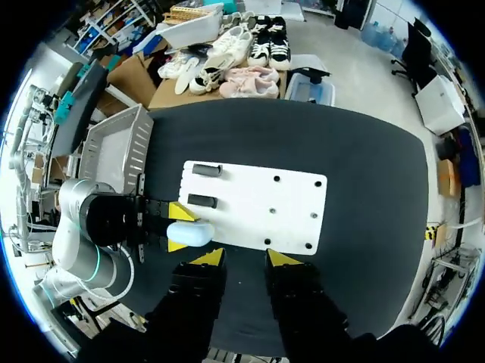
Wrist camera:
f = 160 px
Looking at the picture, what's the actual width of the white board at pixel 260,209?
Options: 98mm | 157mm
157mm

